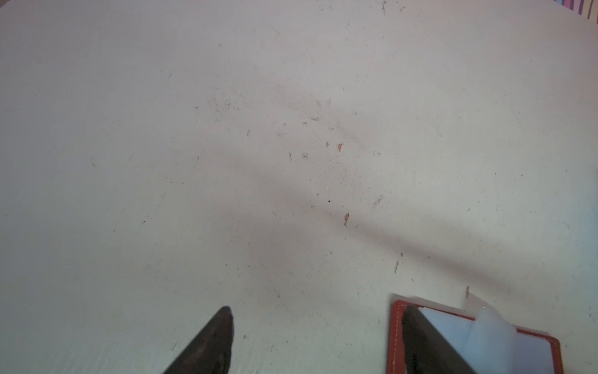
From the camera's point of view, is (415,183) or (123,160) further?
(415,183)

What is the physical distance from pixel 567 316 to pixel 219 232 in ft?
1.05

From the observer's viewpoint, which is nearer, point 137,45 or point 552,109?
point 137,45

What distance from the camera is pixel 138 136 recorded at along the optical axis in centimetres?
21.0

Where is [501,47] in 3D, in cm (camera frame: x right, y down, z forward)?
(27.9, -18.1, 32.2)

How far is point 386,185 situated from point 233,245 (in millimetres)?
143

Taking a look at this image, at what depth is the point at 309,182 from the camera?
22.1cm

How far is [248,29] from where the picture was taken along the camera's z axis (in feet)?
0.85

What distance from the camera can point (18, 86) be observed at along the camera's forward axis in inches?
8.19

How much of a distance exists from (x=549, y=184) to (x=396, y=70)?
210 millimetres

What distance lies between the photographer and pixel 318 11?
0.28 metres

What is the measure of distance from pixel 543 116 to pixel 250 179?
370 mm

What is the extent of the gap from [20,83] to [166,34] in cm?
11.2

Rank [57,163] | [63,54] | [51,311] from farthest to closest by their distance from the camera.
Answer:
[63,54] > [57,163] > [51,311]

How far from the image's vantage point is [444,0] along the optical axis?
0.33 meters

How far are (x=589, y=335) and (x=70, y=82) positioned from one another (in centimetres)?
49.6

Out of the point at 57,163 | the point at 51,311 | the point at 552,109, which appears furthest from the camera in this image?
the point at 552,109

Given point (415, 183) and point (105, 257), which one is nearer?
point (105, 257)

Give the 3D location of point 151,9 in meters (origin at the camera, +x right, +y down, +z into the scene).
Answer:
(-0.140, -0.159, 0.248)

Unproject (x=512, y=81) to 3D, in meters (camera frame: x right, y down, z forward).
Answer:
(0.280, -0.130, 0.306)

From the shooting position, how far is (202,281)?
0.19 metres

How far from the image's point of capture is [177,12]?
0.25 metres

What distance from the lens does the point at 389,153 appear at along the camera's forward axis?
0.24 metres
